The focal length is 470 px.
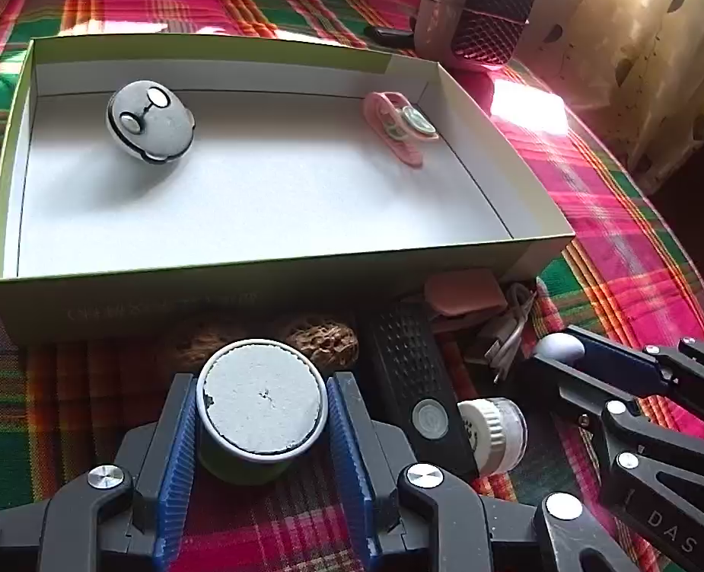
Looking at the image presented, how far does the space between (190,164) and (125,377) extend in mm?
103

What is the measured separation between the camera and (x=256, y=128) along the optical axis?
22.4 cm

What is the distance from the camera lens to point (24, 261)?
0.135 metres

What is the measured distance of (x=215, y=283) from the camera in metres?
0.131

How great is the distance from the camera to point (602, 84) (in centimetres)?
65.5

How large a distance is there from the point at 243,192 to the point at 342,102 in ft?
0.357

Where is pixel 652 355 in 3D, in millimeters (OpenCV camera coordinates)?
(135, 31, 175)

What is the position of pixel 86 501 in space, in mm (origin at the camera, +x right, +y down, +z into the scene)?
(-44, 38, 65)

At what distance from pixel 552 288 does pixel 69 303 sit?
226 mm

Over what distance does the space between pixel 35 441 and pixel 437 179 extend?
0.746 feet

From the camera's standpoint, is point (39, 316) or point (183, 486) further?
point (39, 316)

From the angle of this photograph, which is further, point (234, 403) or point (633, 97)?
point (633, 97)

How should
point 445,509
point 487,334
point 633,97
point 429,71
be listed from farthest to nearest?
point 633,97 > point 429,71 > point 487,334 > point 445,509

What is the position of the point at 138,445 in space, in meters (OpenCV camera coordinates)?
(-0.043, 0.033, 0.085)

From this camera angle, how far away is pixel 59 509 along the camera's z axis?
0.061m

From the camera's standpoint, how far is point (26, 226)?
0.469ft

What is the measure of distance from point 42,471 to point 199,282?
2.89 inches

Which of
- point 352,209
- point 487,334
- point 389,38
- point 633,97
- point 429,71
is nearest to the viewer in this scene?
point 487,334

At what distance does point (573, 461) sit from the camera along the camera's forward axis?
0.180 meters

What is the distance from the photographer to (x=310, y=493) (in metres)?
0.135

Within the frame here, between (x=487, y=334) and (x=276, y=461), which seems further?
(x=487, y=334)

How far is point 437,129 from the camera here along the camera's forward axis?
0.943 feet

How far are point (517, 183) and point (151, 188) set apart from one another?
0.606 ft
